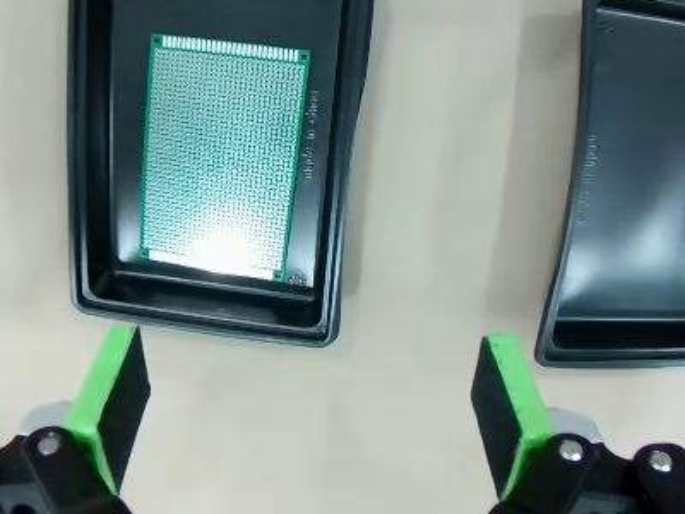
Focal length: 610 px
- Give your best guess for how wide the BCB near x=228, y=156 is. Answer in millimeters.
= 79
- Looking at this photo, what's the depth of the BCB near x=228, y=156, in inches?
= 12.0
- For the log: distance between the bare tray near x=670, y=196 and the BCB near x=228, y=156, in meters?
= 0.234
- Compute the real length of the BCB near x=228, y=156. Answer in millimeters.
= 120
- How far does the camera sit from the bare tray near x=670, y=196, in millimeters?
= 285
